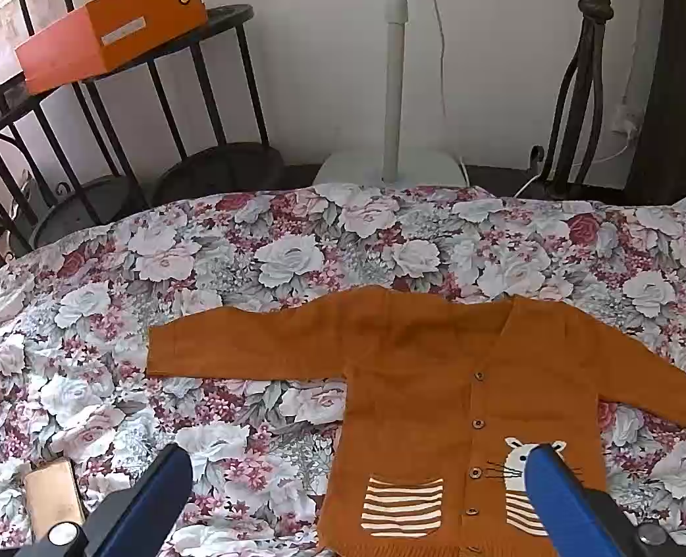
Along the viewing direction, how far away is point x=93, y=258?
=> approximately 636 millimetres
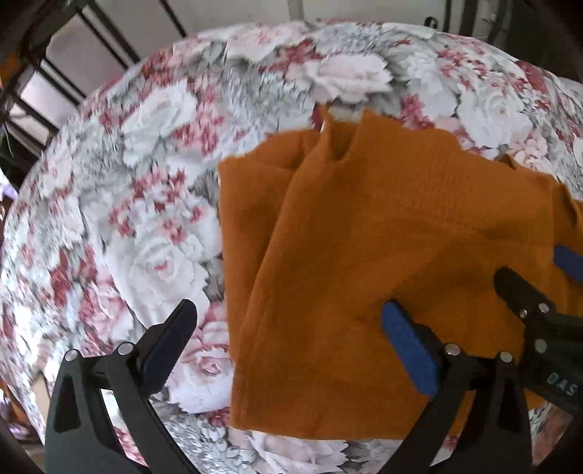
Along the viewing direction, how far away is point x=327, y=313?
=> approximately 110 millimetres
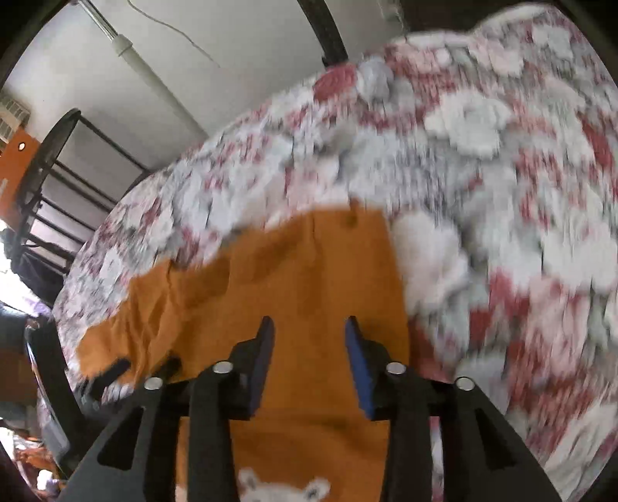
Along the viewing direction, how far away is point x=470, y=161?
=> approximately 143 millimetres
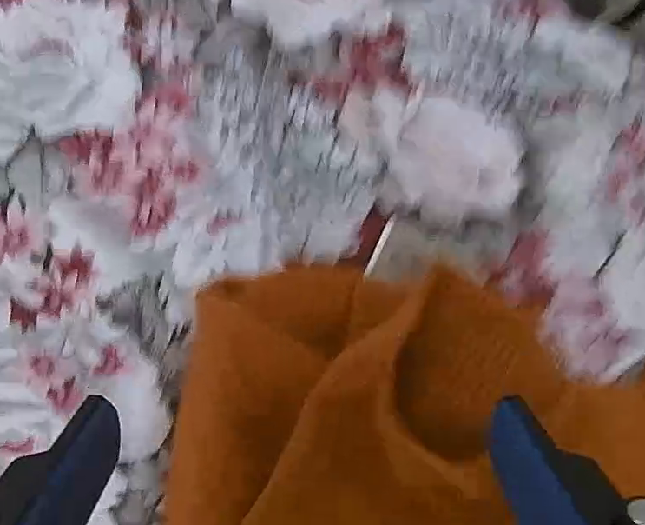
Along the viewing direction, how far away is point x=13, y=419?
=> approximately 156 millimetres
